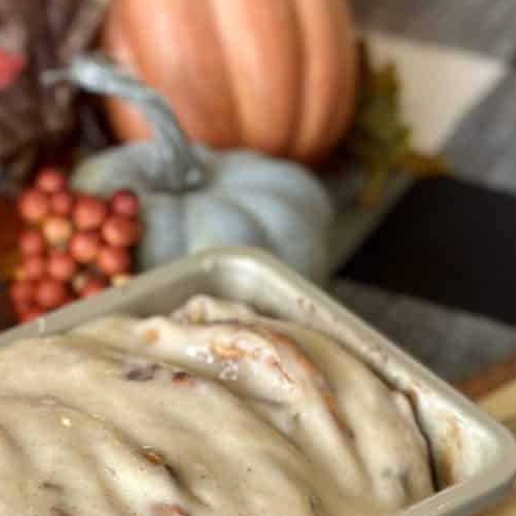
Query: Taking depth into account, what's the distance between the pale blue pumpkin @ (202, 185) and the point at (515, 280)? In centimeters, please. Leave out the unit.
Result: 11.6
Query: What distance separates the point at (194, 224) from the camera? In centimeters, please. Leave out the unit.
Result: 71.3
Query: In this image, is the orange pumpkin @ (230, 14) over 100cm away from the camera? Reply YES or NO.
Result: NO
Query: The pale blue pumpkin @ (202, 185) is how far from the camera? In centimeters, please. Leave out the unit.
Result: 73.5
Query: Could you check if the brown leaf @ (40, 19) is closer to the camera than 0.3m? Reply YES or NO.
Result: NO
